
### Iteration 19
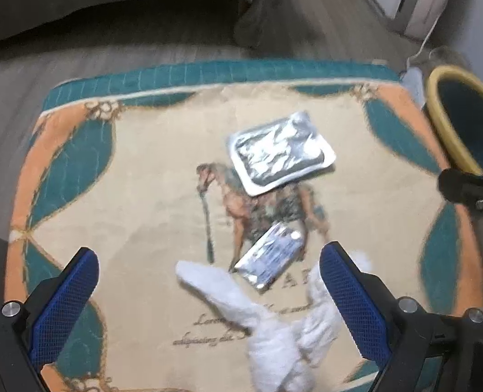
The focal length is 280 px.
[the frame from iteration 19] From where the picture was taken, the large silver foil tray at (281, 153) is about 26.8cm away.
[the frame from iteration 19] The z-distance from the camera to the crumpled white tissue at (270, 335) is 18.6cm.

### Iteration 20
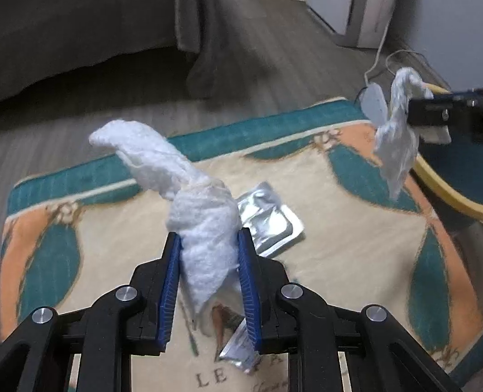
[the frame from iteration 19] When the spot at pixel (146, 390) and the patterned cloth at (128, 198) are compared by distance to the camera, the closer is the spot at pixel (146, 390).
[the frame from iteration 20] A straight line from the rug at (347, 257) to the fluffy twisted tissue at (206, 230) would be 19.9cm long.
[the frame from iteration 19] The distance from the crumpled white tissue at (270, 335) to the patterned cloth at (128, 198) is 17.4cm.
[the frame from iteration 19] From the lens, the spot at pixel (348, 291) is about 8.9cm away.
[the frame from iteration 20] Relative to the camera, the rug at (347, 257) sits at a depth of 26.4cm.
